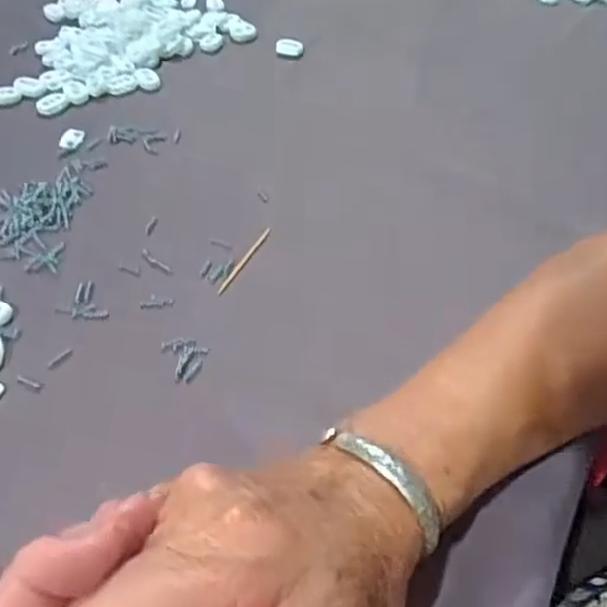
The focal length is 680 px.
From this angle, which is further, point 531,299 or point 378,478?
point 531,299

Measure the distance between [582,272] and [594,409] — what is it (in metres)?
0.062

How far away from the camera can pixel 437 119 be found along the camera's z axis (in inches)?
21.34

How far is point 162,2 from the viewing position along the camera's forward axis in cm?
57.0

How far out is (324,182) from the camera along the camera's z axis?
0.567 m

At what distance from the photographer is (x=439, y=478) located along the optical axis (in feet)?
0.787

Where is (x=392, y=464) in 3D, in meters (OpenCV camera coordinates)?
(0.030, 0.054, 0.231)

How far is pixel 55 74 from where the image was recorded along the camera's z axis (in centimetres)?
47.5

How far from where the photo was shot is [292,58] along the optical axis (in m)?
0.535

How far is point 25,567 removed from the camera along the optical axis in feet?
0.537

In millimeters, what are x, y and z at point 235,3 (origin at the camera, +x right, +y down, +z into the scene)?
(-60, -267, 597)

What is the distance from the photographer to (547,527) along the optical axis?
280mm

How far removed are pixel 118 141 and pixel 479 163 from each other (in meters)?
0.295

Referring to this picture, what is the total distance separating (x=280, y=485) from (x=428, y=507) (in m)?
0.060

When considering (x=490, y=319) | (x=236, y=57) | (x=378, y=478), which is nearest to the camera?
(x=378, y=478)

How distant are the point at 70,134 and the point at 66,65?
0.082 metres

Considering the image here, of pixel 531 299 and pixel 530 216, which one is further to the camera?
pixel 530 216

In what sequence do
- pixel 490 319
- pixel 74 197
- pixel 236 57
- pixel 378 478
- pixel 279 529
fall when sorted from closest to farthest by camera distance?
1. pixel 279 529
2. pixel 378 478
3. pixel 490 319
4. pixel 74 197
5. pixel 236 57

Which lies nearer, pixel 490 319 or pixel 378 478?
pixel 378 478

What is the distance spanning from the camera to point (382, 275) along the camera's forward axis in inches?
22.57

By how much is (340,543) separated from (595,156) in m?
0.499

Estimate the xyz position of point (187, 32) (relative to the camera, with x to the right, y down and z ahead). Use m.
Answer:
(-0.092, -0.215, 0.536)

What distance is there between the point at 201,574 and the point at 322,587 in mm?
32
